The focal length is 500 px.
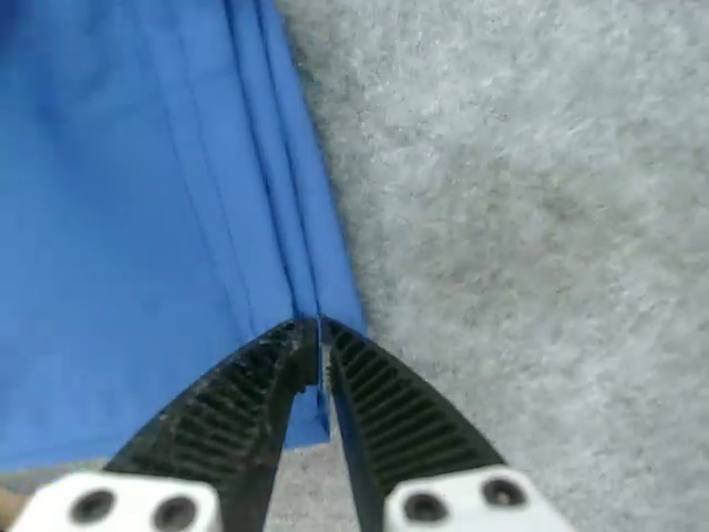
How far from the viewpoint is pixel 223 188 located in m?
0.132

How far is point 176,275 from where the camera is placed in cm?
15.0

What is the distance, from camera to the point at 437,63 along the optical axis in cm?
12.7

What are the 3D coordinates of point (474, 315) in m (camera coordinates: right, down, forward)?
(0.040, 0.018, 0.160)

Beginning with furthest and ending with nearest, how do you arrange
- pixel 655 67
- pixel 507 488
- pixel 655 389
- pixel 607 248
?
pixel 655 389, pixel 607 248, pixel 655 67, pixel 507 488

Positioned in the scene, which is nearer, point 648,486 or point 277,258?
point 277,258

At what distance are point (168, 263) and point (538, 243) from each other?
109 millimetres

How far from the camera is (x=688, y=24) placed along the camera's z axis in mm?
120

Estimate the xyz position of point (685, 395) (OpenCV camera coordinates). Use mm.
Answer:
(114, 46, 171)

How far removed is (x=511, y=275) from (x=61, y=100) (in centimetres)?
13.4

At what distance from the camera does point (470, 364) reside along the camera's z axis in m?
0.169

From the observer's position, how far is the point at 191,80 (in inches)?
4.88

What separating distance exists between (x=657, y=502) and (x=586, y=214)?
131 mm

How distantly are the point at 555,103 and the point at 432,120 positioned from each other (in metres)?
0.031

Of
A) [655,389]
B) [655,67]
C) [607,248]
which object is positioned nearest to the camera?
[655,67]

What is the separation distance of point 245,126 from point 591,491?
184 mm

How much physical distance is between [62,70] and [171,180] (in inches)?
1.46

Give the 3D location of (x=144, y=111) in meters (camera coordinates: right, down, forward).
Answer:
(-0.053, -0.039, 0.132)

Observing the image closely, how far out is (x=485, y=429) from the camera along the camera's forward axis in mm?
183

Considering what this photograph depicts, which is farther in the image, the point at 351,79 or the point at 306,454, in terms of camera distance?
the point at 306,454

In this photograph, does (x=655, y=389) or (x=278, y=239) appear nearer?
(x=278, y=239)

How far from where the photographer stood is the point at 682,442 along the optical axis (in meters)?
0.181

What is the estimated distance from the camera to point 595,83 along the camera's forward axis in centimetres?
12.7
